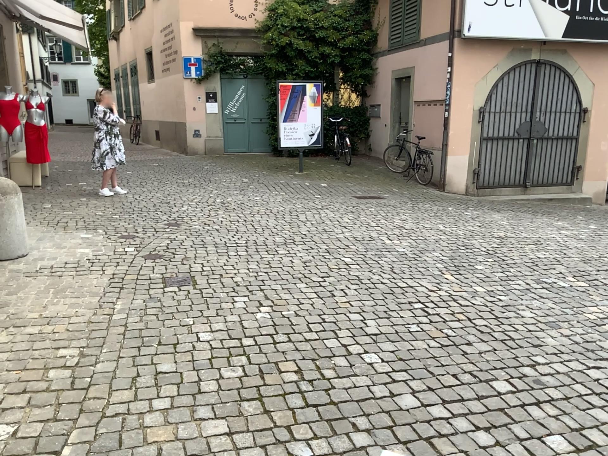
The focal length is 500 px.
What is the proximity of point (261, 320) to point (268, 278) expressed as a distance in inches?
35.8

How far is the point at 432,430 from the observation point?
230 centimetres

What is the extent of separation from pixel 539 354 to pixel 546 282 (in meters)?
1.75

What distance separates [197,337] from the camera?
3.06m

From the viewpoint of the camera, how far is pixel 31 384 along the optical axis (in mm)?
2447

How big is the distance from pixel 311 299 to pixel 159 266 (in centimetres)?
146

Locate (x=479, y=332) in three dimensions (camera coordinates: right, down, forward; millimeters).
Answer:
(1221, 704, 3396)

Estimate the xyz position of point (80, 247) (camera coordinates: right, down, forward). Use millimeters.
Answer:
(-2110, 182, 4867)

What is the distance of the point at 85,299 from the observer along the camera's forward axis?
3.57 meters

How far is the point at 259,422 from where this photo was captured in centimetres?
227

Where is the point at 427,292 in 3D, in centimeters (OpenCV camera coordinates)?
(106, 53, 415)

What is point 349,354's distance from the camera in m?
2.96

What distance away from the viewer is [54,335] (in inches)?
118

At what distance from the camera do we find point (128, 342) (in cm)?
296

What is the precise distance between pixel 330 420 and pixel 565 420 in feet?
3.78

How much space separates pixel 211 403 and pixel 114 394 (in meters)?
0.48

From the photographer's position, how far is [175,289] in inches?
151

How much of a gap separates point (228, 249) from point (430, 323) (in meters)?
2.23
